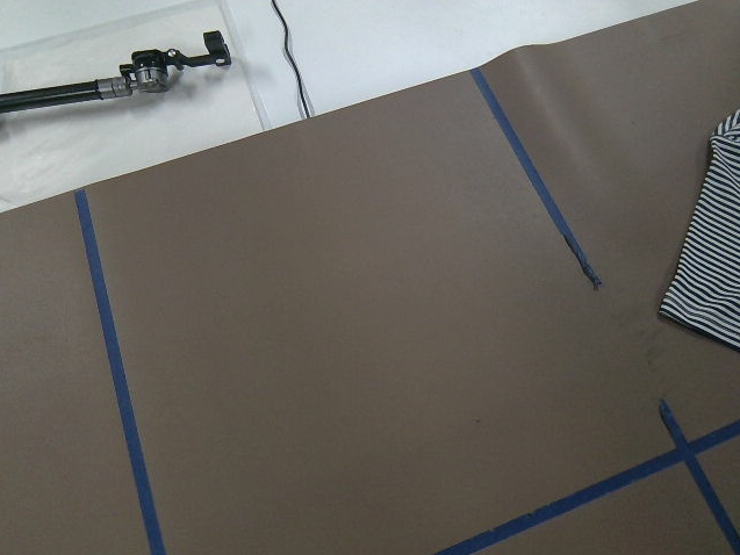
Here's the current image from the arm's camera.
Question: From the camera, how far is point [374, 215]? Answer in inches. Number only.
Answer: 19.5

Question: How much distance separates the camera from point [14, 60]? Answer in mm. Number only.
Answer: 679

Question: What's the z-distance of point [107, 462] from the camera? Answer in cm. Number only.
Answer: 41.8

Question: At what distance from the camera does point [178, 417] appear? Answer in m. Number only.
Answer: 0.431

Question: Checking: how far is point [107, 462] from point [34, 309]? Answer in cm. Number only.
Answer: 15.0

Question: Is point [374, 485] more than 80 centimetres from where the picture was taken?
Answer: no

